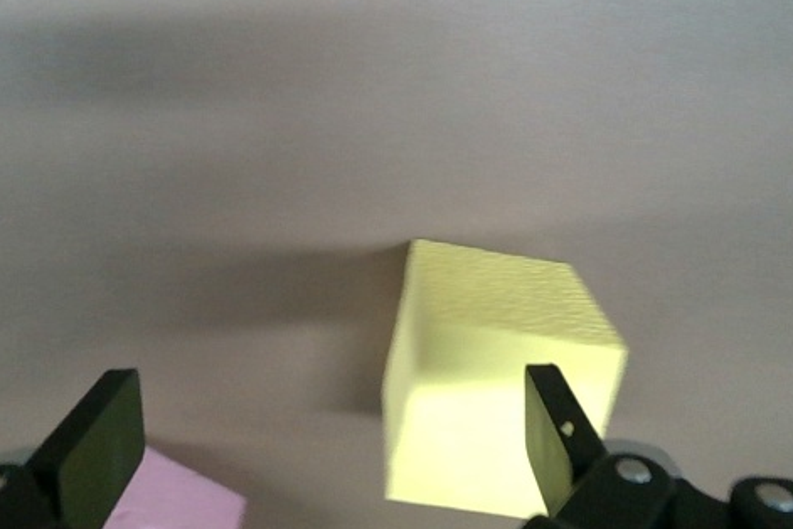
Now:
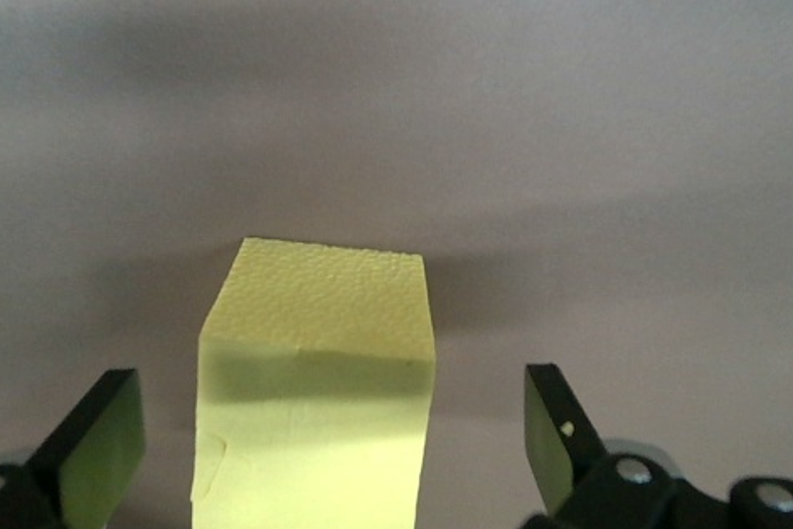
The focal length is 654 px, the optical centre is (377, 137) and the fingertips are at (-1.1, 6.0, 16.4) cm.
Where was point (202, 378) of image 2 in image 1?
[406, 360]
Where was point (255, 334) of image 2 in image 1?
[464, 321]
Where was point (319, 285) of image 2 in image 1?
[498, 283]
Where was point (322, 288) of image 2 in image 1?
[503, 286]
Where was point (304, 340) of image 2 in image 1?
[508, 328]
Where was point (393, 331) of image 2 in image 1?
[579, 323]
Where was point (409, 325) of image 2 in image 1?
[591, 320]
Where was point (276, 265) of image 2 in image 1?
[454, 263]
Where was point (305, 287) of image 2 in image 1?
[488, 283]
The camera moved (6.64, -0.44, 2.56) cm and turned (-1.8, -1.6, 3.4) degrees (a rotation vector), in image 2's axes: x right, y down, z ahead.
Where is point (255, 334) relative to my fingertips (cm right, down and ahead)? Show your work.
Same point in image 1: (464, 321)
Lens distortion: small
With the camera's turn undone = (464, 321) rotated by (1.8, 1.6, -3.4) degrees = (492, 294)
Shift in x = 492 - 255 = 237 px
Pixels from centre = 492 - 377 = 115 px
Depth = (focal length × move right - pixels from centre × move ahead) / shift = (654 × 6.64 - 115 × 2.56) / 237 = (4342.56 - 294.4) / 237 = 4048.16 / 237 = 17.1 cm
Right of the camera = (x - centre x) × depth / focal length = (255 - 377) × 17.1 / 654 = -3.2 cm
Down from the camera = (y - centre y) × depth / focal length = (334 - 137) × 17.1 / 654 = 5.2 cm
Offset = (right, down, depth) - fingertips = (-3.2, 5.2, 17.1) - (-1.1, 6.0, 16.4) = (-2.1, -0.8, 0.7) cm
Between the fingers? maybe
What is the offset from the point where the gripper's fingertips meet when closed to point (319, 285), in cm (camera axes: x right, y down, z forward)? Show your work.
Same point in image 1: (498, 283)
Lens distortion: small
With the camera's turn undone = (498, 283) rotated by (1.8, 1.6, -3.4) degrees = (524, 254)
Shift in x = 524 - 319 = 205 px
Pixels from centre = 524 - 377 = 147 px
Depth = (focal length × move right - pixels from centre × move ahead) / shift = (654 × 6.64 - 147 × 2.56) / 205 = (4342.56 - 376.32) / 205 = 3966.24 / 205 = 19.3 cm
Right of the camera = (x - centre x) × depth / focal length = (319 - 377) × 19.3 / 654 = -1.7 cm
Down from the camera = (y - centre y) × depth / focal length = (285 - 137) × 19.3 / 654 = 4.4 cm
Offset = (right, down, depth) - fingertips = (-1.7, 4.4, 19.3) - (-1.1, 6.0, 16.4) = (-0.6, -1.6, 2.9) cm
Between the fingers? no
